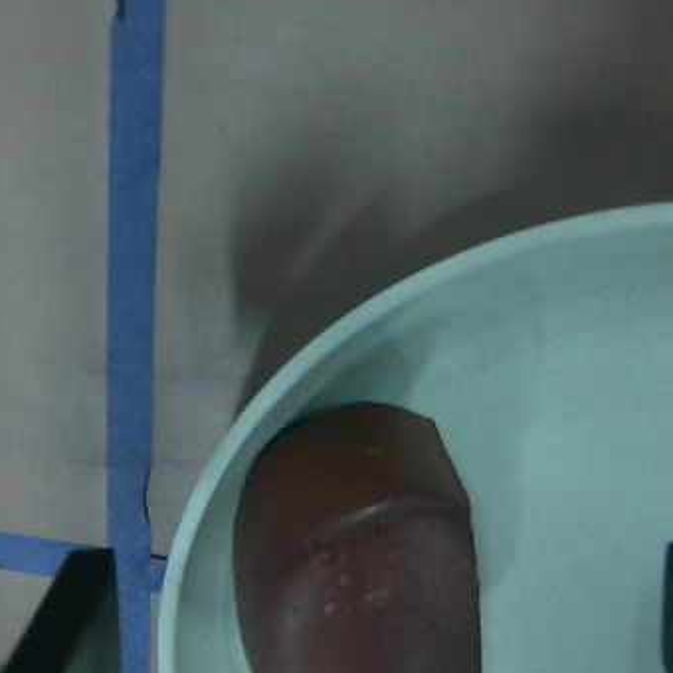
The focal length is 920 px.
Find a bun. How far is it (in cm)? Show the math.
Location: (359, 547)
Opposite edges: (234, 557), (476, 557)
Span in pixels = 476 - 234 = 242 px
True span ≈ 4.2 cm
Distance = focal length · true span / span in pixels = 920 · 4.2 / 242 = 16.0 cm
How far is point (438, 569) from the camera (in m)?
0.149
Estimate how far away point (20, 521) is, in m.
0.206
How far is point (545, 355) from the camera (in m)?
0.169
